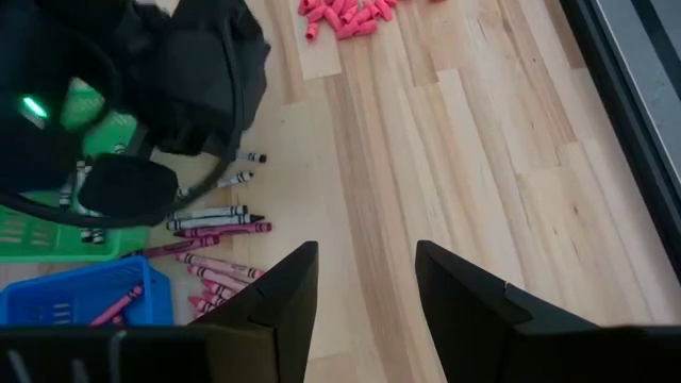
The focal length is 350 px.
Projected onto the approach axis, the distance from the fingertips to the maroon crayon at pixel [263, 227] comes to 19.1 centimeters.
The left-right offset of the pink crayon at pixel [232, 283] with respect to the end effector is 10.4 centimeters to the left.
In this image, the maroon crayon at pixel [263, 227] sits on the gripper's left.
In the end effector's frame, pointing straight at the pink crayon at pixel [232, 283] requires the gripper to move down.
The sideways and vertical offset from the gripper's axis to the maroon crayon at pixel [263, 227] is 7.9 centimeters to the left and 8.5 centimeters down.
